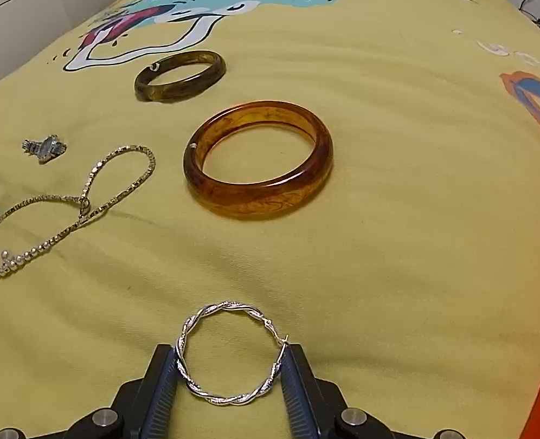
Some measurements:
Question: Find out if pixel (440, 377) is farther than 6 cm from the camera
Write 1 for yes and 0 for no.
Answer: 1

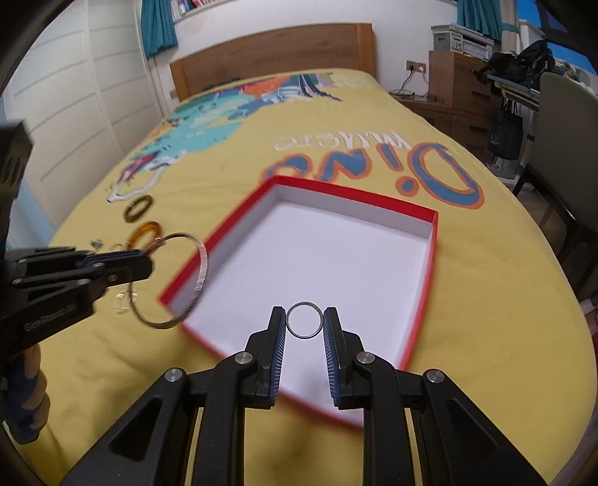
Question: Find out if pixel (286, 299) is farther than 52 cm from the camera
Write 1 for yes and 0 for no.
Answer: 0

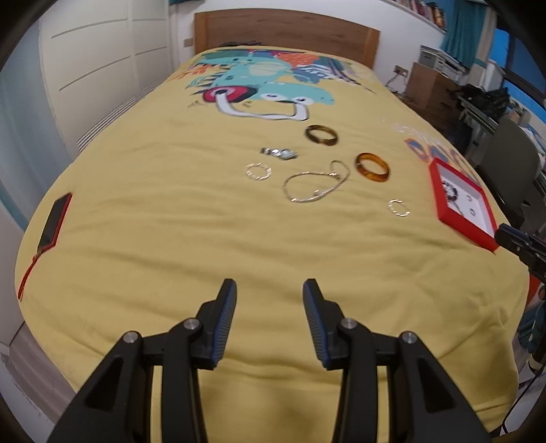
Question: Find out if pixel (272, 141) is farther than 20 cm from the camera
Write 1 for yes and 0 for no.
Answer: 1

